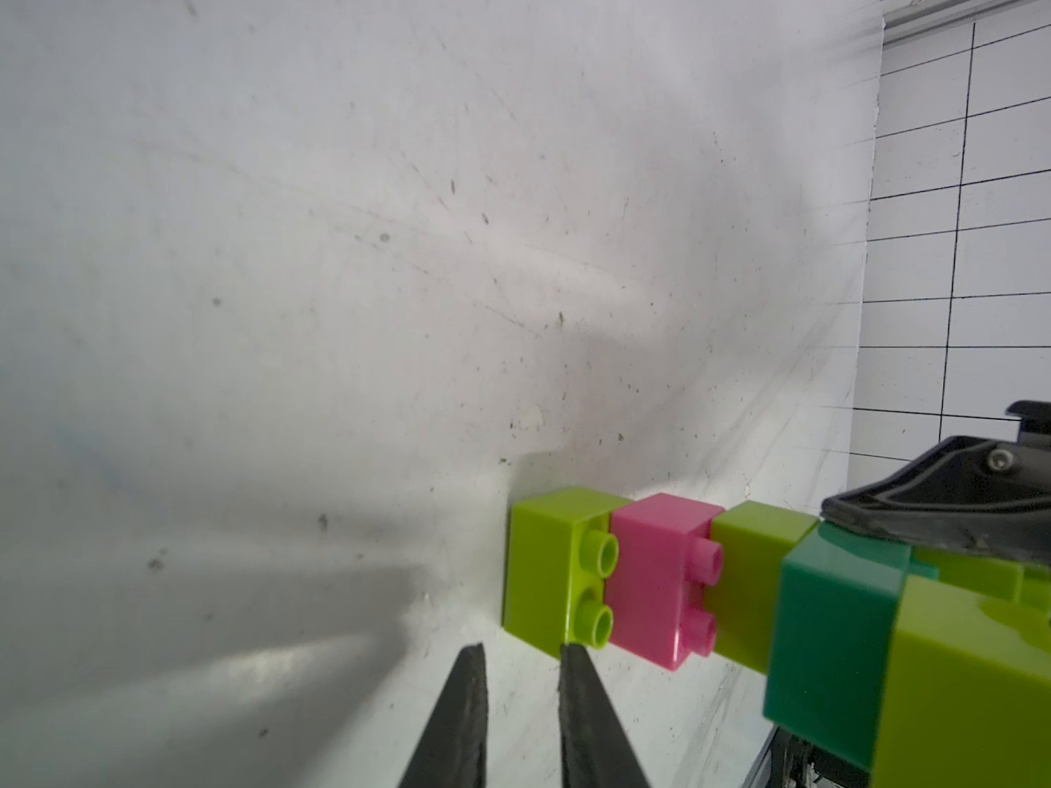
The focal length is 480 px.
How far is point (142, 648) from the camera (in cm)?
6.4
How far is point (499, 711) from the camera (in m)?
0.12
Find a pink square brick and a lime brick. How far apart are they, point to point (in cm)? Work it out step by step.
Pink square brick: at (662, 527), depth ≈ 10.9 cm
Lime brick: at (563, 545), depth ≈ 10.8 cm
Difference in the image plane ≈ 2.3 cm
Depth difference = 10.9 − 10.8 = 0.1 cm
Total distance = √(difference in the image plane² + depth difference²) = √(2.3² + 0.1²) = 2.3 cm
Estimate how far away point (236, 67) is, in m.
0.07
